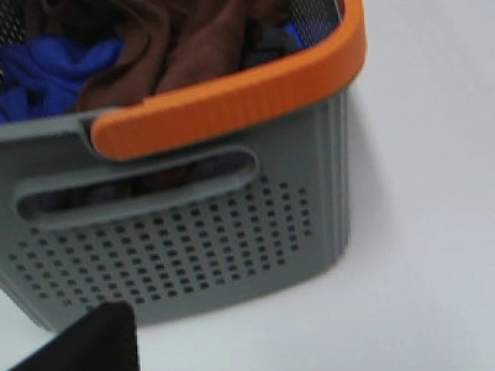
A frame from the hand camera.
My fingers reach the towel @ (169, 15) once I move 4.5in to the left, 1.0in up and 15.3in forward.
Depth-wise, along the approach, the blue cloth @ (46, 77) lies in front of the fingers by 14.1in.
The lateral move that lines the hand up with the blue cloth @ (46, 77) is 8.0in to the left.
